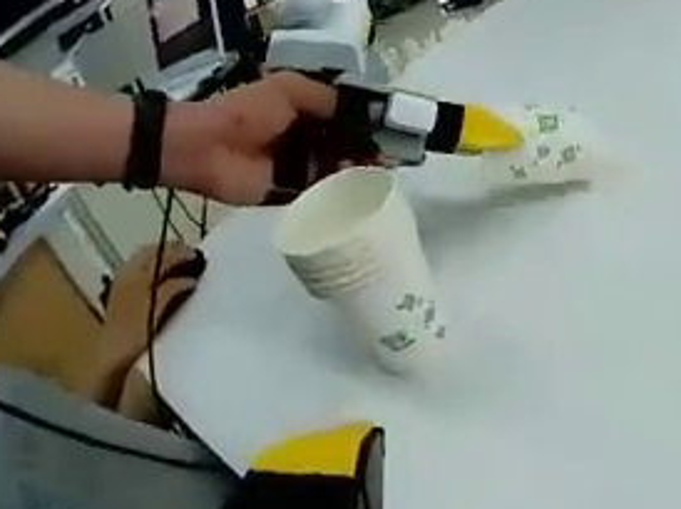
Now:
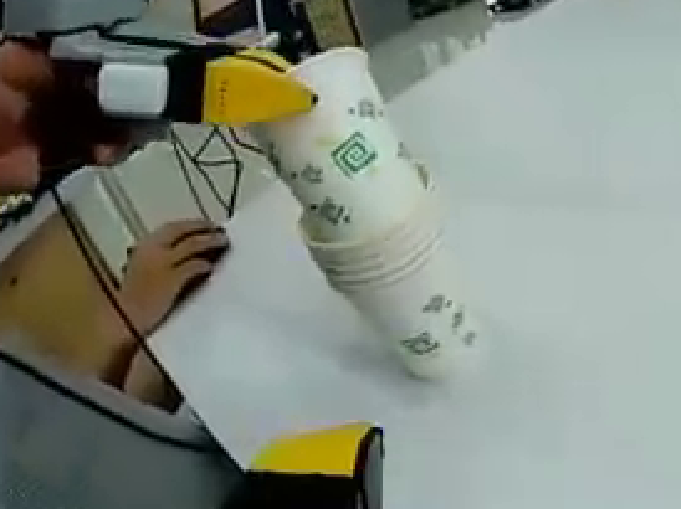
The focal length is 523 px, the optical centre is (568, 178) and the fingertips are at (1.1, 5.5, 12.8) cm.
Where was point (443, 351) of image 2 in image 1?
[419, 347]
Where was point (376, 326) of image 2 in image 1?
[354, 328]
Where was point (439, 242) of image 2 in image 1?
[411, 242]
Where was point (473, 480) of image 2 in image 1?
[460, 468]
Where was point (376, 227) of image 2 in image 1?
[349, 232]
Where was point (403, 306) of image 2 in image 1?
[379, 306]
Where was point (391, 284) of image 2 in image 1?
[366, 286]
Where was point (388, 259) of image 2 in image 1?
[363, 262]
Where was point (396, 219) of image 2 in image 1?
[368, 223]
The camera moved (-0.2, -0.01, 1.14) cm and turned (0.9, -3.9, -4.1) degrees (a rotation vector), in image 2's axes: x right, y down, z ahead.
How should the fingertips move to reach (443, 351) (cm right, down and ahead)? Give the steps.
Match in image 1: (419, 347)
Lens distortion: too large to triangulate
Estimated depth ≈ 27.0 cm
Right of the camera ≈ -6.8 cm
Down from the camera ≈ 9.5 cm
From the fingertips = (right, down, depth) - fingertips = (-6.8, 9.5, 27.0) - (1.1, 5.5, 12.8) = (-7.9, 4.0, 14.2) cm
Is that point where the fingertips would close? no
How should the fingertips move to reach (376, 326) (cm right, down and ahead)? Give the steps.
Match in image 1: (354, 328)
Lens distortion: too large to triangulate
Estimated depth ≈ 25.6 cm
Right of the camera ≈ -10.1 cm
Down from the camera ≈ 7.9 cm
From the fingertips = (right, down, depth) - fingertips = (-10.1, 7.9, 25.6) - (1.1, 5.5, 12.8) = (-11.2, 2.4, 12.8) cm
Is that point where the fingertips would close? no
